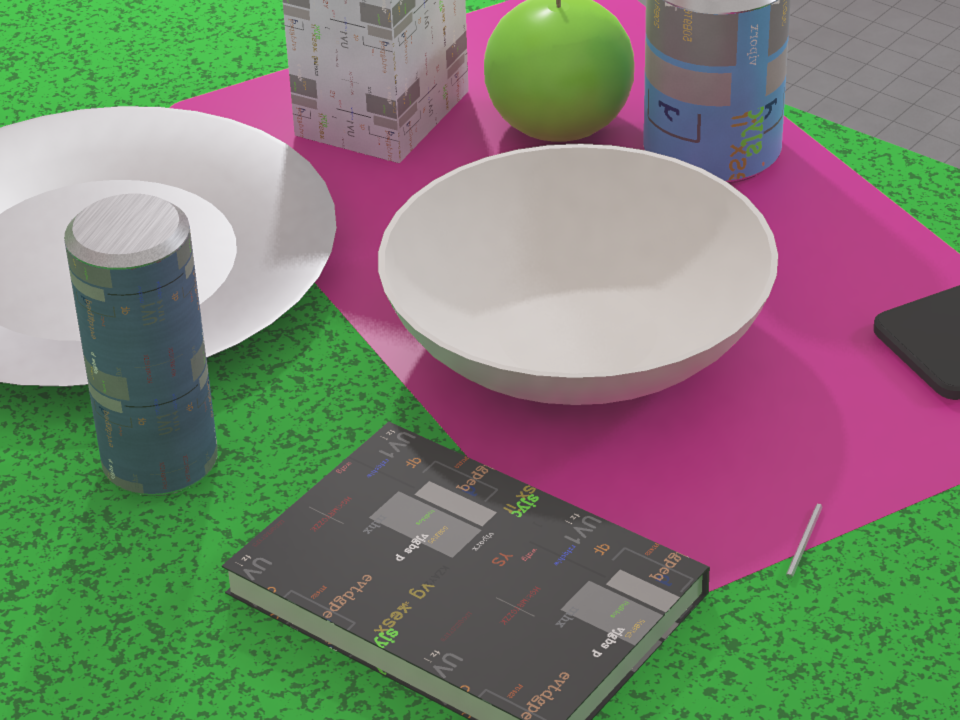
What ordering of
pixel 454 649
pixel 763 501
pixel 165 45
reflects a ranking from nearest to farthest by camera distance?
pixel 454 649
pixel 763 501
pixel 165 45

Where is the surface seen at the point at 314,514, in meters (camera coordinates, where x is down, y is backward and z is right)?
(0.067, -1.035, -0.072)

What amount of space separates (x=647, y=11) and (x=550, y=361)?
0.207m

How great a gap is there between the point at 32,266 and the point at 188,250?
0.224 metres

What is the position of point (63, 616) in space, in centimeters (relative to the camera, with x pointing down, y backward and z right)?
(10.9, -101.2, -17.7)

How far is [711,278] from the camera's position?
1160 mm

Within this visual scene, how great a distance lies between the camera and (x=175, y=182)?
1262 mm

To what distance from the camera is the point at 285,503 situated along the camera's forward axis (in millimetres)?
1066

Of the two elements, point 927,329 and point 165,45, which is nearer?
point 927,329

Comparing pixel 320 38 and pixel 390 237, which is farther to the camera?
pixel 320 38

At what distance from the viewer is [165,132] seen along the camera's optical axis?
1285 mm

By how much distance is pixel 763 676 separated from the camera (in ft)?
3.194

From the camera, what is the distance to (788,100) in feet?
8.758

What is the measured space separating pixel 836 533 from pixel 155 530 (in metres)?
0.300

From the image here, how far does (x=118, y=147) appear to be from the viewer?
128.0 cm

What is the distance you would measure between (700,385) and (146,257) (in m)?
0.282

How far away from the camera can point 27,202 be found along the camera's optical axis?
4.110 feet
